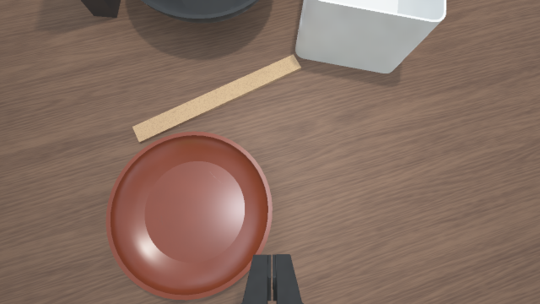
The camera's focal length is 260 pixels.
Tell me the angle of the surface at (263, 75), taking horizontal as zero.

0°

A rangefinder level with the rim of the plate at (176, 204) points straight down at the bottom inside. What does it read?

0.7 in

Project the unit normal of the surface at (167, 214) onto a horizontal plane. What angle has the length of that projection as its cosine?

90°

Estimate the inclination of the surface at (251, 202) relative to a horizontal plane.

22°

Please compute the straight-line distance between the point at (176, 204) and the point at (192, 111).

3.7 in

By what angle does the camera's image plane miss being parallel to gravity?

77°

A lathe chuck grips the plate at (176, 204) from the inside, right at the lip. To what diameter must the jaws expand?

5.4 in

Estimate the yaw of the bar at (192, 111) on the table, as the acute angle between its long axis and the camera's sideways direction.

28°

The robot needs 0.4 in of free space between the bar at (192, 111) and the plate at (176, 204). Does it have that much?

yes

